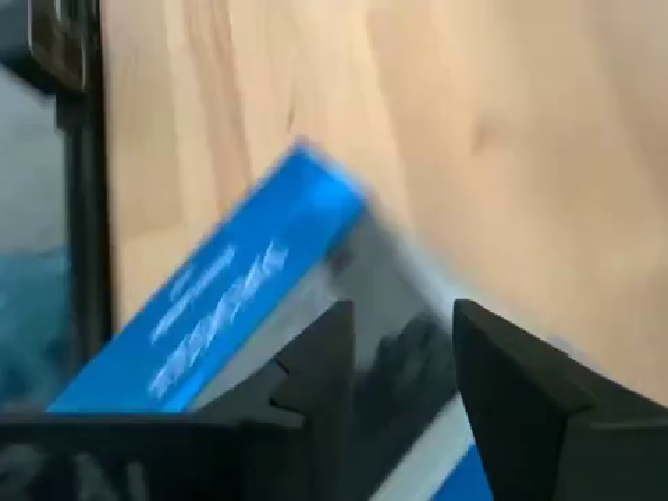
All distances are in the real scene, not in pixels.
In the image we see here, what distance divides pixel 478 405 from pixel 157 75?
0.32 meters

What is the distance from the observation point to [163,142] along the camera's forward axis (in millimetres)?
312

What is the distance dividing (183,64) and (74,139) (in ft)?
0.30

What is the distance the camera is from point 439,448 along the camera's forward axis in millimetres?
189

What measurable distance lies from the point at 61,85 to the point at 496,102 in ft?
0.92

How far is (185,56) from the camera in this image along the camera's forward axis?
329 mm

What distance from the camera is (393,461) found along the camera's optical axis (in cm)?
20.3

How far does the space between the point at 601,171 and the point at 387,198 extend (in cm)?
13.0

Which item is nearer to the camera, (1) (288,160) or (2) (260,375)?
(2) (260,375)

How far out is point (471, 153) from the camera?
276 millimetres

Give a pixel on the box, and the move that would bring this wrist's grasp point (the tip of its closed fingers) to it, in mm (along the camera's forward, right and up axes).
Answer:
[230,291], offset (97, -64, 0)

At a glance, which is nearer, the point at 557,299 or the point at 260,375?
the point at 260,375

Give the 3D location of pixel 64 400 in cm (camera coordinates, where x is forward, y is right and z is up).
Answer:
(20.5, -11.8, -6.6)

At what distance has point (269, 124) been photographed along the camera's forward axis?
0.994 feet

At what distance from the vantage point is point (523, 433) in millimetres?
70

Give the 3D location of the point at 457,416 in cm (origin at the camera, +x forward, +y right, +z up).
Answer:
(19.5, 5.5, -7.3)

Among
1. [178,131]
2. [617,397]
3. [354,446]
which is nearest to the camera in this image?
[617,397]

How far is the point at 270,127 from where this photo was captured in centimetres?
30.2
